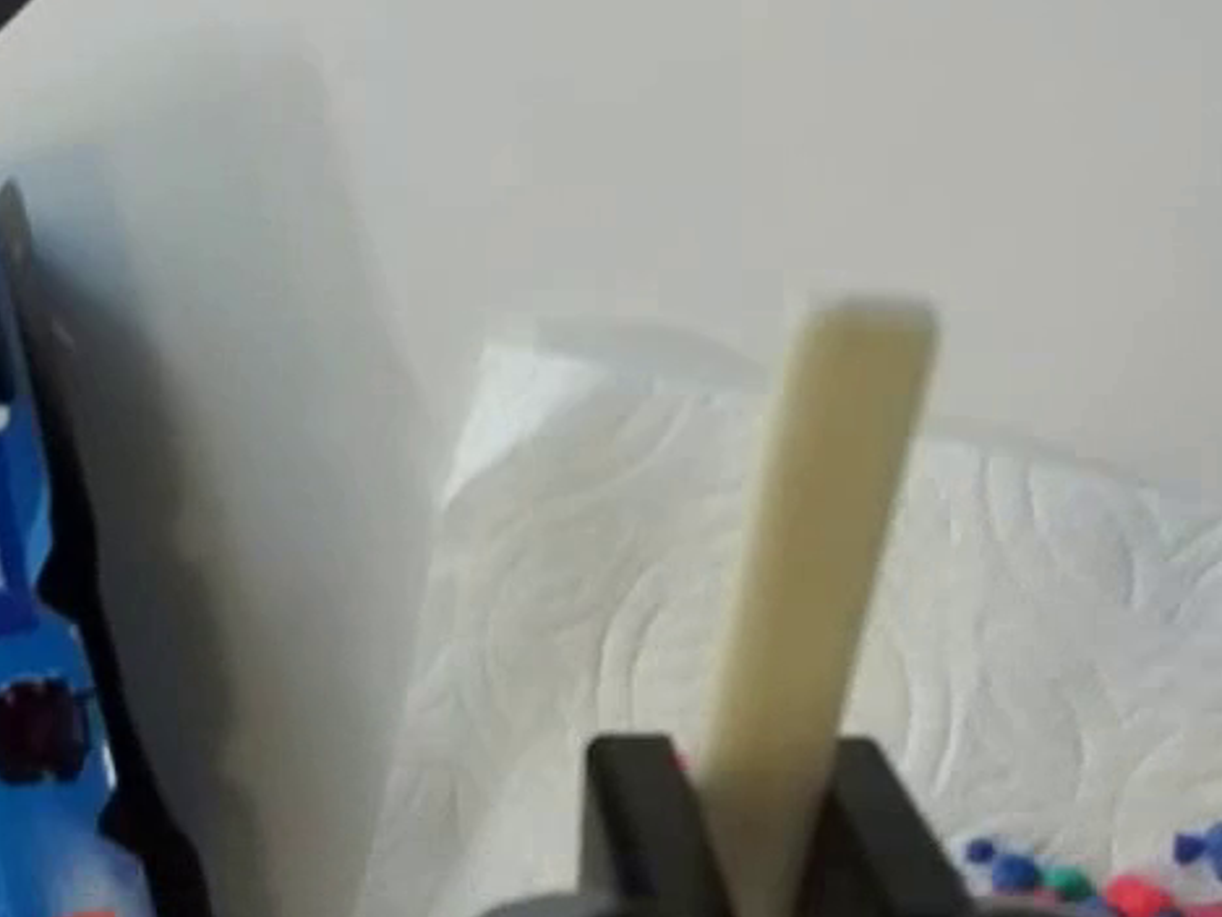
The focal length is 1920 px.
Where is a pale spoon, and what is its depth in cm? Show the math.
Location: (813, 534)
Endpoints: (726, 619), (858, 652)
Size in the image = sqrt((858 - 726)^2 + (652 - 619)^2) = 136 px
Physical size ≈ 1.1 cm
Depth = focal length * physical size / size in the image = 1920 * 1.1 / 136 = 15.5 cm
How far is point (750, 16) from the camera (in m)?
0.302
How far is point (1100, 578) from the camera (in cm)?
28.9
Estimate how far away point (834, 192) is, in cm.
30.0
